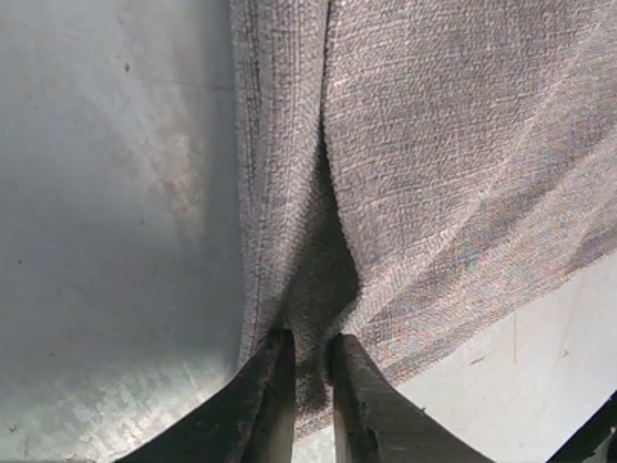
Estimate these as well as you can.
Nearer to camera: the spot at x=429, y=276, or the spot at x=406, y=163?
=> the spot at x=406, y=163
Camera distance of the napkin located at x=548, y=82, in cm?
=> 16.0 cm
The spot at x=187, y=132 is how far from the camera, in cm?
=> 11.6 cm
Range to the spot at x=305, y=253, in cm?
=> 13.9 cm
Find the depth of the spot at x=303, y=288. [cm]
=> 14.3 cm
